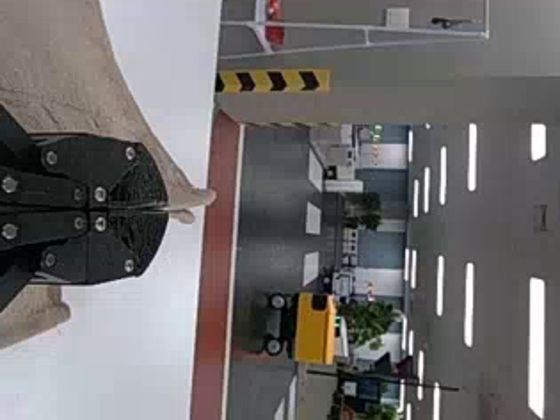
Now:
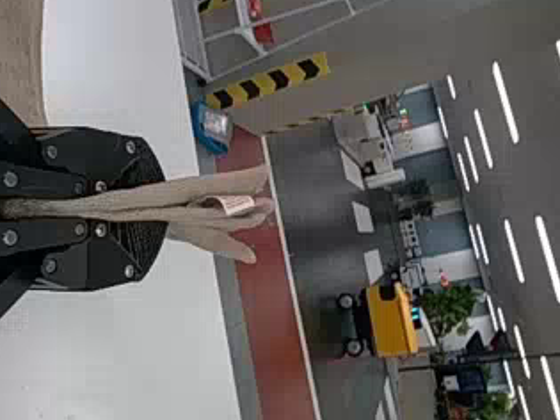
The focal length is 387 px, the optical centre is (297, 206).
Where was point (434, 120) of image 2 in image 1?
[403, 141]
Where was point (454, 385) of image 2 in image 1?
[352, 390]
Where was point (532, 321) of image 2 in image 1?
[437, 352]
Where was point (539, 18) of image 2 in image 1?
[529, 103]
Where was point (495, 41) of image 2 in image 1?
[485, 109]
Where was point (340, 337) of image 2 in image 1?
[263, 333]
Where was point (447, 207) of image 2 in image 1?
[391, 226]
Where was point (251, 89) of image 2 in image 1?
[246, 82]
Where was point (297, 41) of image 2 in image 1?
[306, 51]
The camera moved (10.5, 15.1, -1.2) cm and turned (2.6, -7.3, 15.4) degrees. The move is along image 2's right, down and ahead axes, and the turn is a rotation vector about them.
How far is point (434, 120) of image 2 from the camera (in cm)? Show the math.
Match in image 1: (403, 141)
Lens distortion: small
Corrected for the turn = (403, 141) rotated by (-2.6, 7.3, -15.4) degrees = (437, 123)
Shift in x = 437 - 434 = 3 px, too small to triangulate
Depth ≈ 1406.6 cm
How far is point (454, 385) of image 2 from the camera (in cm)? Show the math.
Match in image 1: (352, 390)
Lens distortion: small
Corrected for the turn = (352, 390) rotated by (-2.6, 7.3, -15.4) degrees = (458, 389)
Shift in x = 458 - 454 = 4 px, too small to triangulate
Depth ≈ 1194.2 cm
